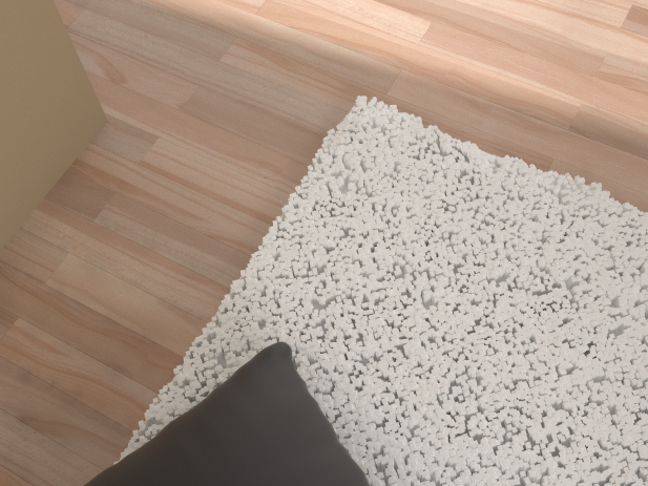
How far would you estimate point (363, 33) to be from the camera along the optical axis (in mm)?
2248

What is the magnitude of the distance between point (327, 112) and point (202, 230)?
0.41 metres

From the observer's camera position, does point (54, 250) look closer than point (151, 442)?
No

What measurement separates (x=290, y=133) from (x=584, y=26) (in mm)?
764

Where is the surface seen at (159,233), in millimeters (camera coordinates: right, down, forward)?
(-357, -22, 2007)

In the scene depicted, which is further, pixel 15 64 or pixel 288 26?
pixel 288 26

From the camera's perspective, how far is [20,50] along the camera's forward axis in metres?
1.80

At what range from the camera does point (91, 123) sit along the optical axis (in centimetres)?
212

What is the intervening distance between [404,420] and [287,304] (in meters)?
0.33

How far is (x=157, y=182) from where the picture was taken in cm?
207

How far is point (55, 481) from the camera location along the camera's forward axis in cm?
176

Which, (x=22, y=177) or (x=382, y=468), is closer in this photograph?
(x=382, y=468)

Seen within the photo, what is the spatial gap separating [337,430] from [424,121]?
0.76 m

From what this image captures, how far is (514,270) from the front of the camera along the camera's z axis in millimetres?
1864

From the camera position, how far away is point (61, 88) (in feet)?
6.46

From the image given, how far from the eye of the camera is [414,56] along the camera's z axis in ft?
7.22

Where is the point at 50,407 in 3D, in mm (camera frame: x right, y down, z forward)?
(-533, 320, 1831)

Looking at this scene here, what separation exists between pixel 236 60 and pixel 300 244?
1.85 ft

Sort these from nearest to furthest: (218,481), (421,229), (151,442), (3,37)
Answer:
(218,481) < (151,442) < (3,37) < (421,229)

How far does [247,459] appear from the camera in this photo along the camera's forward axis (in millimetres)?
1529

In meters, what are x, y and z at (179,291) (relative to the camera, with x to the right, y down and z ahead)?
(-0.30, 0.10, 1.94)

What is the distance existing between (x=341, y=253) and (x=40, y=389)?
2.15 feet

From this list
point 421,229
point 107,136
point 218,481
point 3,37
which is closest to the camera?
point 218,481
